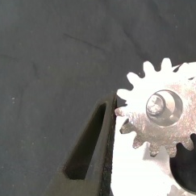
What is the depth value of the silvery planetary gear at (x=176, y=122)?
10.4 cm.
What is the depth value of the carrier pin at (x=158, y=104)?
10.5 cm.
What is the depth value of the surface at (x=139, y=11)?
19.4 cm.
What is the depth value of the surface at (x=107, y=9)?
19.8 cm.
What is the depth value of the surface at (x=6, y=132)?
20.4 cm.
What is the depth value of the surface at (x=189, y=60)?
18.7 cm.
